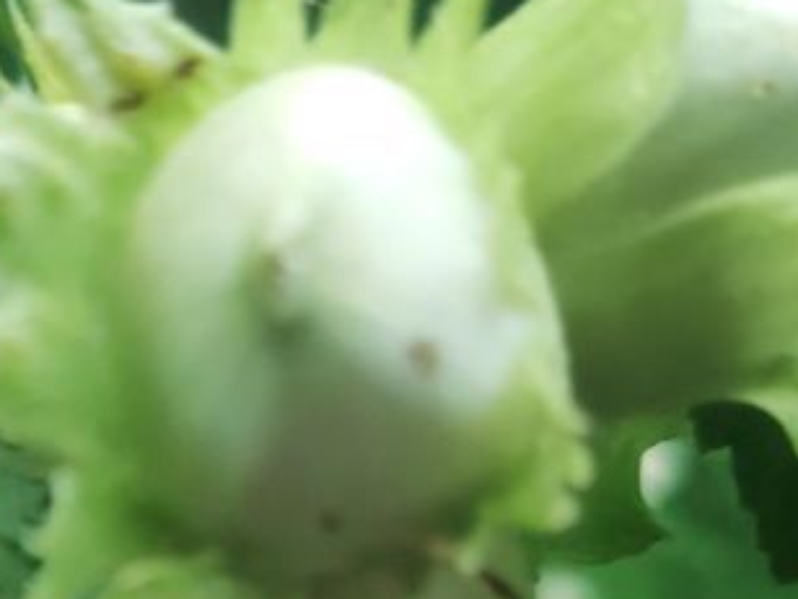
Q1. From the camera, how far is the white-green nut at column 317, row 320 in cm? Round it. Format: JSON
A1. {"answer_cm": 10}

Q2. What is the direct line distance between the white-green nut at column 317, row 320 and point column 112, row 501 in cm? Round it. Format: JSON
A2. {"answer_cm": 1}

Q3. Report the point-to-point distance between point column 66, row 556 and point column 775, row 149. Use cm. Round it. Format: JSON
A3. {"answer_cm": 3}

